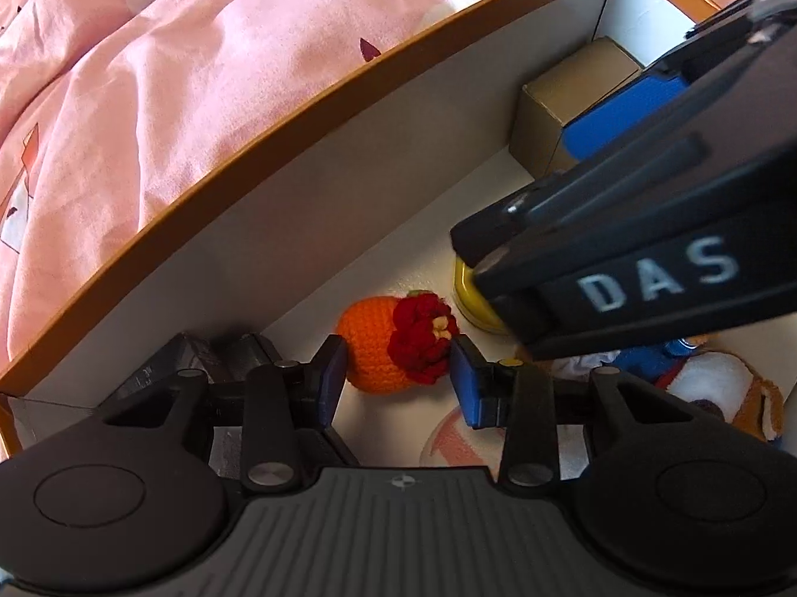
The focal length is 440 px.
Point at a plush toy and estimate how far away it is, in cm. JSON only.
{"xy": [398, 337], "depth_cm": 14.8}
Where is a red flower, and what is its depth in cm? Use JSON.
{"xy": [424, 324], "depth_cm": 14.8}
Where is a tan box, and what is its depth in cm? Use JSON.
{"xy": [598, 68], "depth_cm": 17.6}
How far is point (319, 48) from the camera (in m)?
0.217
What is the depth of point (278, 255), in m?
0.161
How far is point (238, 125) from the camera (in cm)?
20.8
